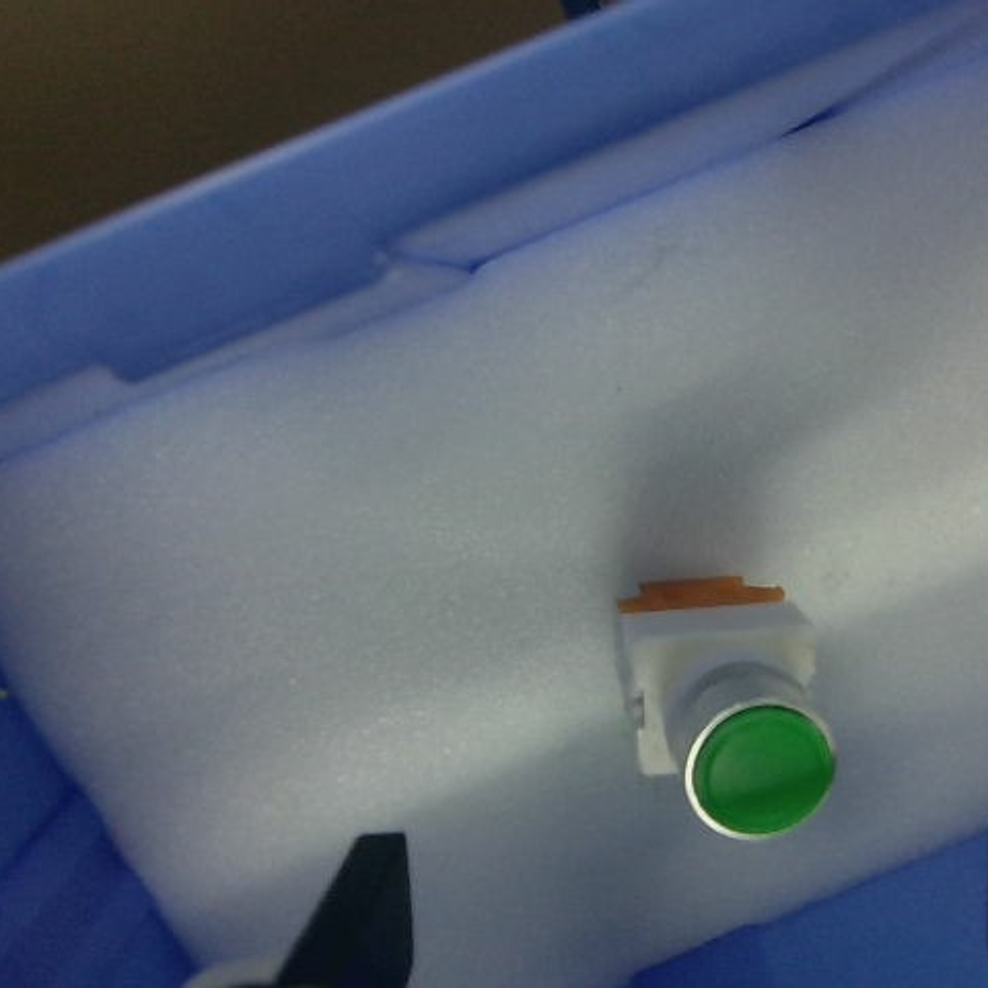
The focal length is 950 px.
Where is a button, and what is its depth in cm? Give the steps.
Location: (731, 721)
Edge pixels: (688, 771), (834, 771)
Size in pixels = 834 - 688 = 146 px
Actual size: about 2.9 cm
Distance = focal length * actual size / size in pixels = 950 * 2.9 / 146 = 18.9 cm
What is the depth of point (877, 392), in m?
0.245
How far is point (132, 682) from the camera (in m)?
0.243
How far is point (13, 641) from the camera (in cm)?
23.8
